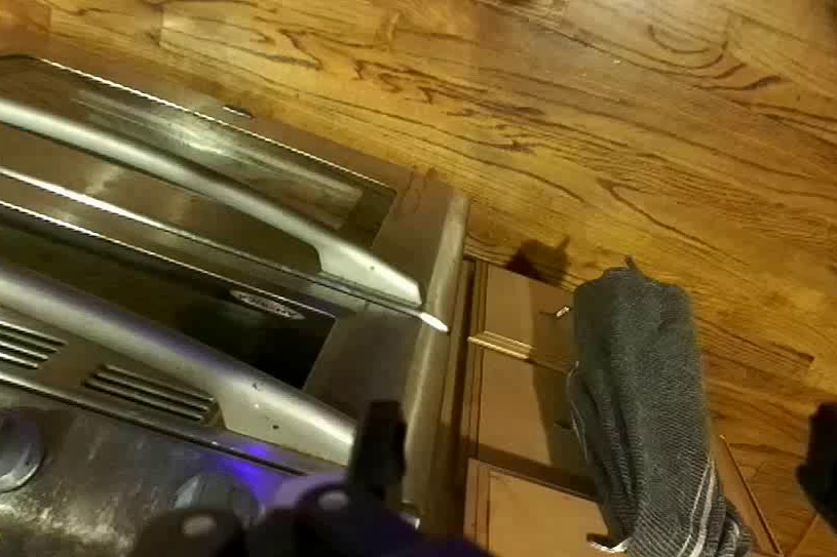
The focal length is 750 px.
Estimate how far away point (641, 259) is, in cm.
130.6
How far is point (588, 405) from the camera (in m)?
0.753
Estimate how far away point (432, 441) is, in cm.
58.8
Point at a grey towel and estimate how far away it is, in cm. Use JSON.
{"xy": [675, 524], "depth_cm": 58.1}
